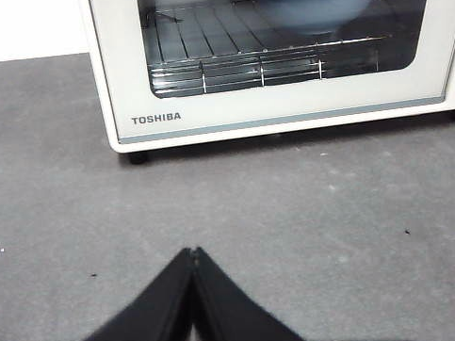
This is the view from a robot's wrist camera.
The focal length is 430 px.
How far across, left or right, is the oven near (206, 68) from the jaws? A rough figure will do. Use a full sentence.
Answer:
The left/right gap between the gripper fingers and the oven near (206, 68) measures 0.01 m right.
